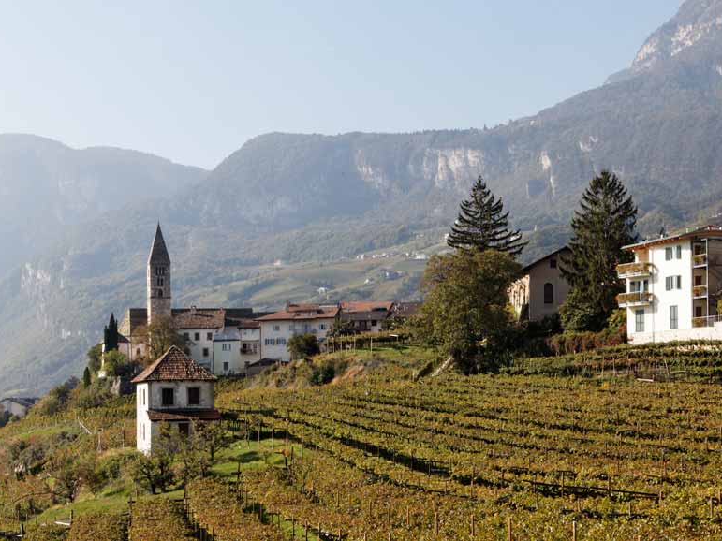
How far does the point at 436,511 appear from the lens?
101 ft

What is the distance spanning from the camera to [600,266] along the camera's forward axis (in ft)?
228

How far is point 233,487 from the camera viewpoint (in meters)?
41.8

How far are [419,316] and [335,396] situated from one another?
1487 centimetres

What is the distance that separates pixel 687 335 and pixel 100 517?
34161 millimetres

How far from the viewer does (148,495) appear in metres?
45.5

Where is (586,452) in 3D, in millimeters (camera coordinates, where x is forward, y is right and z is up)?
(37725, 8010, -6464)

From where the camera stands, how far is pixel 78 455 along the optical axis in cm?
6186

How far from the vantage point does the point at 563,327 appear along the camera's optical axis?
7021 centimetres

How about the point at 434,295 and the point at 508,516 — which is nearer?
the point at 508,516

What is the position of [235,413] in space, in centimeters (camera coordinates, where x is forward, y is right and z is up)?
(5993, -706, -804)

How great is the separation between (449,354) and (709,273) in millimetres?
16272

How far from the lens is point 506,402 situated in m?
49.7

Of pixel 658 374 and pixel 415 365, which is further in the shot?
pixel 415 365

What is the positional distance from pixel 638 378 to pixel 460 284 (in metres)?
16.8

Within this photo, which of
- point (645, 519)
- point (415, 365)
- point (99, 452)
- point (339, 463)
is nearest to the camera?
point (645, 519)

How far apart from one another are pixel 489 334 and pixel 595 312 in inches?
298

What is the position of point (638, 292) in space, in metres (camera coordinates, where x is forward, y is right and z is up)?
(64.07, 16.71, -1.33)

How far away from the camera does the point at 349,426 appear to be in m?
49.4

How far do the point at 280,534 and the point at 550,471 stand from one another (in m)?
8.88

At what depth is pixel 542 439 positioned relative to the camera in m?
41.0

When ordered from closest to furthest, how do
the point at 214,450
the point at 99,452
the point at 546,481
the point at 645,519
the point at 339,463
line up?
the point at 645,519, the point at 546,481, the point at 339,463, the point at 214,450, the point at 99,452

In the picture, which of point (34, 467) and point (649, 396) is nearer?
point (649, 396)
